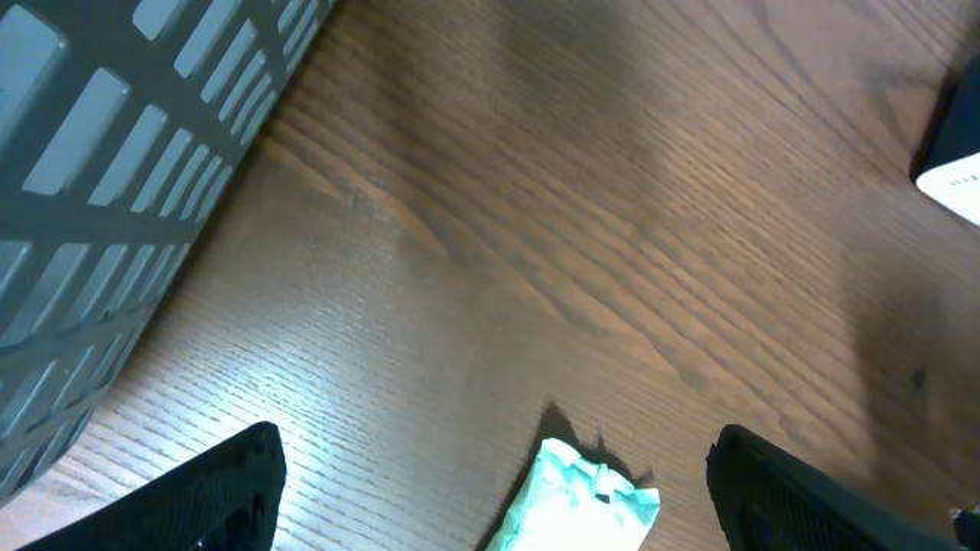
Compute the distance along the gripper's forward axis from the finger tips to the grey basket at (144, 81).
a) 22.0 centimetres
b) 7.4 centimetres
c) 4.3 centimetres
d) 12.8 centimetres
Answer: c
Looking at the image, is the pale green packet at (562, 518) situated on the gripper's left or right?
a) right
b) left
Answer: a
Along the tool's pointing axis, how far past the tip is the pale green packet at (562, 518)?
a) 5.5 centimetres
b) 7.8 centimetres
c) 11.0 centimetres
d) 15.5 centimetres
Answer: c
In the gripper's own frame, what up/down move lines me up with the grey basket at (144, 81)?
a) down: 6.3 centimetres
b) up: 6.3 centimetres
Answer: b
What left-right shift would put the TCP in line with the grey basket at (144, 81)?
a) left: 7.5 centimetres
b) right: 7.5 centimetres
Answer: a
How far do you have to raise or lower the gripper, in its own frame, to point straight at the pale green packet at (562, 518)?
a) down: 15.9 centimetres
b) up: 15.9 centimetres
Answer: a
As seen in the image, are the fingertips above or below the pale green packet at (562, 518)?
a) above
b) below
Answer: a
